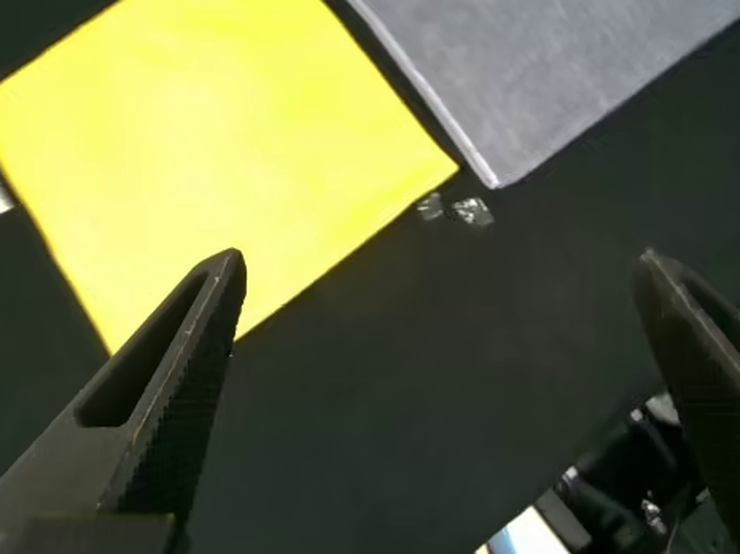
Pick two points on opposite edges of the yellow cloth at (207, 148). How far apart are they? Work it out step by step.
Actual span: about 28.1 cm
Edge pixels: (55, 256), (354, 45)
Span in the image = sqrt((354 - 55)^2 + (256 - 45)^2) = 366 px
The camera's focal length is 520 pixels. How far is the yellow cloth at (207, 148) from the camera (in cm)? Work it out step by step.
Depth = focal length * actual span / span in the image = 520 * 28.1 / 366 = 39.9 cm
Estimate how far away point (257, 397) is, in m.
0.377
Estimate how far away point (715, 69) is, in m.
0.412
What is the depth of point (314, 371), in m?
0.380
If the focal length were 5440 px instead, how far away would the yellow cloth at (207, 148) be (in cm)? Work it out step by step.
Depth = focal length * actual span / span in the image = 5440 * 28.1 / 366 = 417.7 cm
